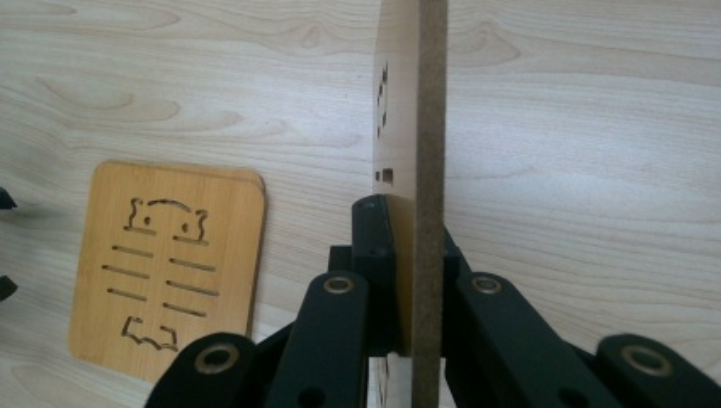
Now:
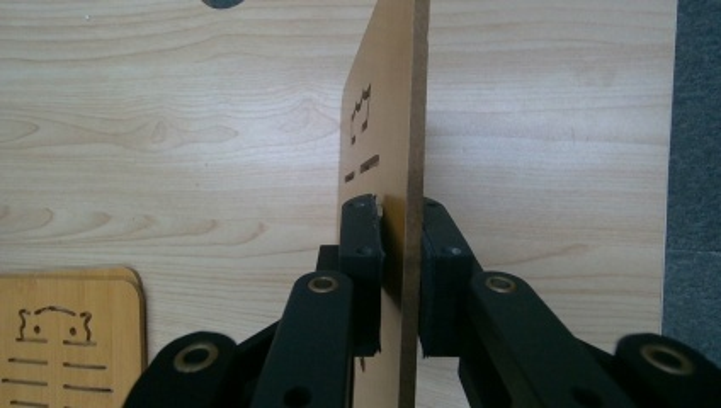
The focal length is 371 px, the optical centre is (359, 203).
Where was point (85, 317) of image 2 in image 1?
[201, 215]
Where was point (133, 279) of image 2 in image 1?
[259, 184]
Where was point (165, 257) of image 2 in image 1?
[296, 166]
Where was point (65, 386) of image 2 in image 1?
[168, 282]
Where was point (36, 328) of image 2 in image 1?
[146, 219]
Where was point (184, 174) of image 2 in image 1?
[333, 83]
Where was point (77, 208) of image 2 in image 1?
[206, 105]
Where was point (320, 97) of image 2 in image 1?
[501, 22]
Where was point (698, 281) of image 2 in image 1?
out of view
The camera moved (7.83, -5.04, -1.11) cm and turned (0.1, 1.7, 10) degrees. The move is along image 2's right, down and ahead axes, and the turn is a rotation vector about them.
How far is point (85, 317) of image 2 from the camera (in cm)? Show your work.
Same point in image 1: (201, 215)
Lens distortion: small
Corrected for the turn = (201, 215) rotated by (-0.1, -1.7, -10) degrees = (192, 244)
Shift in x = 192 - 85 = 107 px
Pixels from centre = 192 - 359 = -167 px
Depth = (focal length · move right - pixels from centre · move ahead) / shift = (371 · 7.83 - (-167) · (-1.11)) / 107 = (2904.93 - 185.37) / 107 = 2719.56 / 107 = 25.4 cm
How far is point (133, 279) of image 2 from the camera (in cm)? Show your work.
Same point in image 1: (259, 184)
Lens distortion: small
Corrected for the turn = (259, 184) rotated by (-0.1, -1.7, -10) degrees = (245, 203)
Shift in x = 245 - 133 = 112 px
Pixels from centre = 245 - 359 = -114 px
Depth = (focal length · move right - pixels from centre · move ahead) / shift = (371 · 7.83 - (-114) · (-1.11)) / 112 = (2904.93 - 126.54) / 112 = 2778.39 / 112 = 24.8 cm
